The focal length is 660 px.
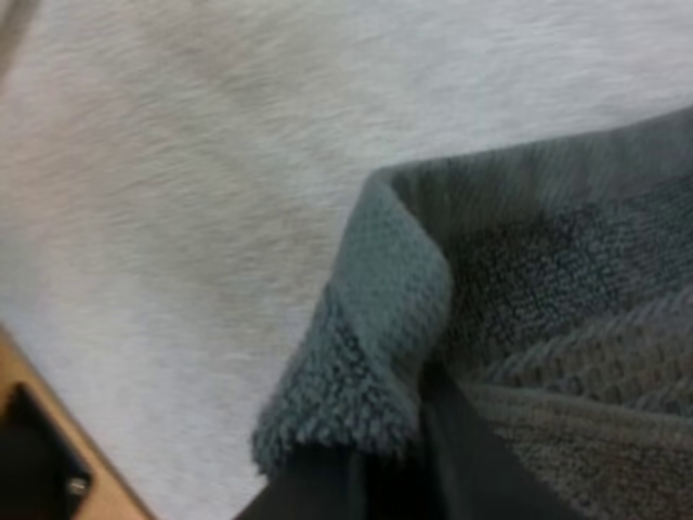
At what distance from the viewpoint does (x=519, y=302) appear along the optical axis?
0.236 metres

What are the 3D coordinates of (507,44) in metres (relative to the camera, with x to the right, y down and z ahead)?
(0.062, -0.091, 0.268)

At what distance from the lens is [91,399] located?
0.329m

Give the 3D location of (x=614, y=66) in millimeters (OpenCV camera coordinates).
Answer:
(97, -76, 248)

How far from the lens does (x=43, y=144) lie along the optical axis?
0.365m

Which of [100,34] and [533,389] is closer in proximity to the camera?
[533,389]

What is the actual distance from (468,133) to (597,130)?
0.050 metres

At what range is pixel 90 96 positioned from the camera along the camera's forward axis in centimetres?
35.5

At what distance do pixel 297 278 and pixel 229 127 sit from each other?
0.086m

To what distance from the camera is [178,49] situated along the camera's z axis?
33.9 centimetres

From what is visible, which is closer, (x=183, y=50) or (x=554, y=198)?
(x=554, y=198)

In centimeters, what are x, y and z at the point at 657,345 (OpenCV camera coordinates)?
(10.8, 2.7, 23.8)

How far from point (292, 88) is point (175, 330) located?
4.98 inches

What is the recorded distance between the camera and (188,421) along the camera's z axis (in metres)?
0.304

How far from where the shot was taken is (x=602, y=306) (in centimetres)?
23.9

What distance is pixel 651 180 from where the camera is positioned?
251 millimetres

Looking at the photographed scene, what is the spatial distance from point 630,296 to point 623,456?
57 millimetres

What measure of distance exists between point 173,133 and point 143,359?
11.2 cm

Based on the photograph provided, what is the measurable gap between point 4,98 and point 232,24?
0.153m

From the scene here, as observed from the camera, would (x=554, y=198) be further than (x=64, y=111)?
No

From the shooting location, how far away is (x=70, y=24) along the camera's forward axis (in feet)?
1.199
